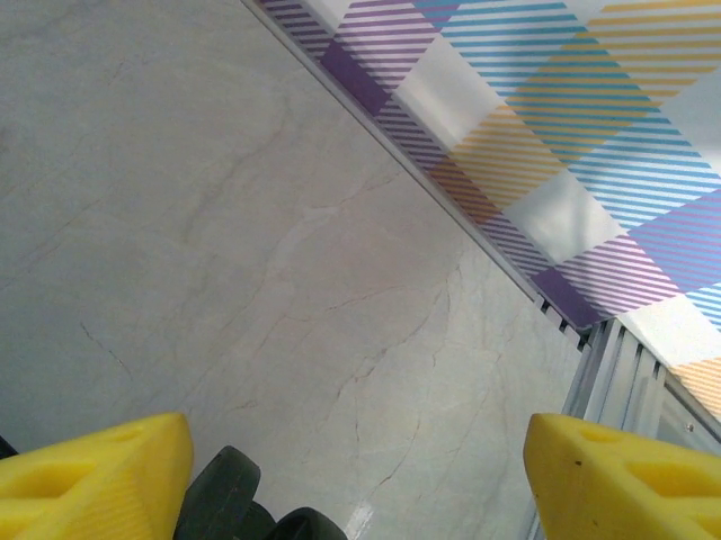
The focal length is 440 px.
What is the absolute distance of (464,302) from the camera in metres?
0.402

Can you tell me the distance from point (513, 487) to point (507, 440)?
0.036 meters

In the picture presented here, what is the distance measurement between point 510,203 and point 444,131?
107 millimetres

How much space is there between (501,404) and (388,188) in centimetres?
21.6

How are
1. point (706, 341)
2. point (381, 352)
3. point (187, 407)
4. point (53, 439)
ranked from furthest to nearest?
point (706, 341) → point (381, 352) → point (187, 407) → point (53, 439)

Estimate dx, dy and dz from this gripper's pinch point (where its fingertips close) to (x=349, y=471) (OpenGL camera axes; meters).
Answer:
(-0.004, -0.101, -0.206)

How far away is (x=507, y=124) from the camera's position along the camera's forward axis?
16.87 inches

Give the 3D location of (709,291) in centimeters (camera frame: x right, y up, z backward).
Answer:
(34.3, -2.0, -42.2)

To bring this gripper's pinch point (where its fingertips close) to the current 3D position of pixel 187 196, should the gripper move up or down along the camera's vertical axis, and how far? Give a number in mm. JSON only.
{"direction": "up", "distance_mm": 89}

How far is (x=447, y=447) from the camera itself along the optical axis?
340 mm

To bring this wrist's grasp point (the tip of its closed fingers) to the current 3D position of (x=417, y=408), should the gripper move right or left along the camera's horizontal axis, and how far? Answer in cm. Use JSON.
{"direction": "right", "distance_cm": 4.8}

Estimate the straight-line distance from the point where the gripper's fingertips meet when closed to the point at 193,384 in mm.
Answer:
211

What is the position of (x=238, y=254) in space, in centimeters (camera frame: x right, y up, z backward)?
(-8.4, 1.2, -31.9)

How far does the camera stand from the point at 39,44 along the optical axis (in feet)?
1.015

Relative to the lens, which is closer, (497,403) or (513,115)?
(497,403)

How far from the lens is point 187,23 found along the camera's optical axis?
14.74 inches

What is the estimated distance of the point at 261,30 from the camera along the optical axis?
410 mm

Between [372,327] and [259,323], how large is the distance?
90 mm

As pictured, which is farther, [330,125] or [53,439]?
[330,125]

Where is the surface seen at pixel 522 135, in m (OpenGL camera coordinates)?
(0.163, 0.132, -0.427)

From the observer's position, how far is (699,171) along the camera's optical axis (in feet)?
1.194

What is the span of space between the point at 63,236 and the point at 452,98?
14.20 inches

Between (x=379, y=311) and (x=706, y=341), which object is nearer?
(x=379, y=311)

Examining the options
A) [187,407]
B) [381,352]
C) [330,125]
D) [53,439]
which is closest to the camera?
[53,439]

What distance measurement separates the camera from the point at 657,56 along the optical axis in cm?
33.2

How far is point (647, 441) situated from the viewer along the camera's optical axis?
0.246ft

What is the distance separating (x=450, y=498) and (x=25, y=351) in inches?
11.54
